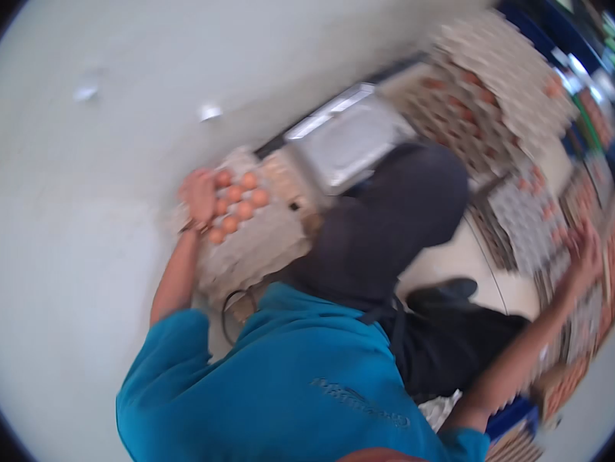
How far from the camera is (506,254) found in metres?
0.574

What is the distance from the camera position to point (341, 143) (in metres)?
0.659

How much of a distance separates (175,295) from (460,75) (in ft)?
2.189

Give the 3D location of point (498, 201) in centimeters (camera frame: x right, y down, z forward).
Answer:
(56.5, -8.3, 52.5)

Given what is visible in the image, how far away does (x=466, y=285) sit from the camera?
2.163 ft

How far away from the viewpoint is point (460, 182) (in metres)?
0.295

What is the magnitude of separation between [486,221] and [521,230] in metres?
0.135

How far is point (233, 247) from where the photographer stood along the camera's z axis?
0.527 metres

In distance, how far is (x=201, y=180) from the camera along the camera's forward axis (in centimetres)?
47.3

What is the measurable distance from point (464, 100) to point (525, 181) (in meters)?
0.410

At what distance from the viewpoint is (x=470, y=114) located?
0.364 m

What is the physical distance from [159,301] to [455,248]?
0.876 metres

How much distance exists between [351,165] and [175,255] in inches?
19.80

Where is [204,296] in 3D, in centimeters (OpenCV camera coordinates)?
(-26.3, 16.9, 54.8)

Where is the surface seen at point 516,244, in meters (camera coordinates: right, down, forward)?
(0.630, 0.047, 0.504)

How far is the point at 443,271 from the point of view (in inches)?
30.34

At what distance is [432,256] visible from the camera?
0.767 meters
